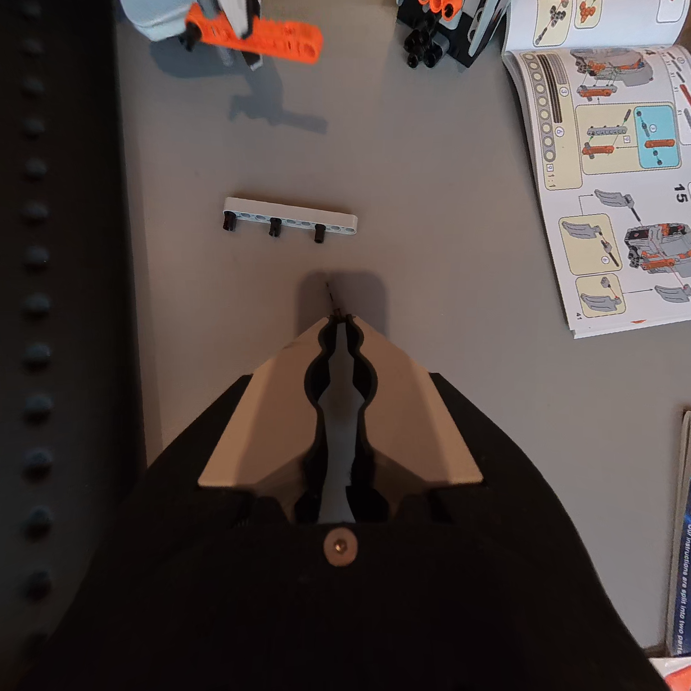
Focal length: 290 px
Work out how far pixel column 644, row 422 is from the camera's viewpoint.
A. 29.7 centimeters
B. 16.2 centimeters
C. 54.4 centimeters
B. 16.2 centimeters
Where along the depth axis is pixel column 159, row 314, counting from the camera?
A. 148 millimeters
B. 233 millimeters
A. 148 millimeters
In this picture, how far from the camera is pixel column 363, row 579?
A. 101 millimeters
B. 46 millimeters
B. 46 millimeters
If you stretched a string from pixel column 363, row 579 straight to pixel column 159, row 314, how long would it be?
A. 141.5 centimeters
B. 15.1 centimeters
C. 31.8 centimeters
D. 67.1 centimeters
B. 15.1 centimeters
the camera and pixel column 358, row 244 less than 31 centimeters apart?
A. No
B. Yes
B. Yes
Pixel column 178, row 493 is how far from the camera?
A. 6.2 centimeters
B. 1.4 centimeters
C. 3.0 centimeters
A. 6.2 centimeters
